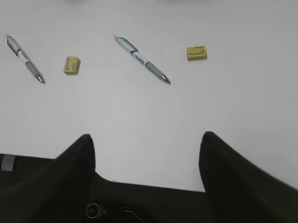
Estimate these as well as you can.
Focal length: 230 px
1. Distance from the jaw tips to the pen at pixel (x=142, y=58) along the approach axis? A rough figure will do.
30 centimeters
